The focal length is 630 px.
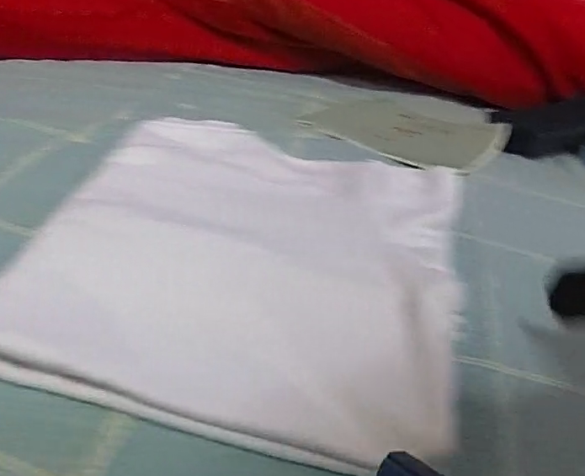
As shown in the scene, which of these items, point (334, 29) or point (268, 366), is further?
point (334, 29)

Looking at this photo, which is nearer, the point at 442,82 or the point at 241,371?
the point at 241,371

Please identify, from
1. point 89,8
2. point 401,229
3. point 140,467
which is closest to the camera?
point 140,467

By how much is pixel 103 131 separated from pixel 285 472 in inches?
13.68

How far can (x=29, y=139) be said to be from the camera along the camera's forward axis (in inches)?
17.35

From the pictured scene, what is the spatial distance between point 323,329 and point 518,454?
10.1 centimetres

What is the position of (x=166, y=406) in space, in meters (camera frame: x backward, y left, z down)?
(-0.220, 0.045, 0.061)

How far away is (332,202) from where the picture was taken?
360mm

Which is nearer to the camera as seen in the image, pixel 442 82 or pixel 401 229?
pixel 401 229

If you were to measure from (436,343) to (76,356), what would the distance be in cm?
14.4

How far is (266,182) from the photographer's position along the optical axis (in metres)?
0.37

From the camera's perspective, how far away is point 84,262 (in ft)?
0.87

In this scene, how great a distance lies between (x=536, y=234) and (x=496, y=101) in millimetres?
397

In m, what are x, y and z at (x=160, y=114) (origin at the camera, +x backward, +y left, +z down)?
(-0.557, 0.117, -0.114)

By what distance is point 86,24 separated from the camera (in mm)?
688

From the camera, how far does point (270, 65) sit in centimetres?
78.2

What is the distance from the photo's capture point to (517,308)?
1.165 feet

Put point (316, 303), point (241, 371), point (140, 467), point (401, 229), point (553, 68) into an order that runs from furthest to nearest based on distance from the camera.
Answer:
point (553, 68) → point (401, 229) → point (316, 303) → point (241, 371) → point (140, 467)

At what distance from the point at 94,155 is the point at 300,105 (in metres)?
0.28

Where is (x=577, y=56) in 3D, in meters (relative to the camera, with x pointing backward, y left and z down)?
(-0.761, -0.390, -0.248)

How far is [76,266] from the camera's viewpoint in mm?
264

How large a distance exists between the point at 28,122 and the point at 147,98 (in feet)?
0.47

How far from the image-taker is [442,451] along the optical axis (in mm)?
221
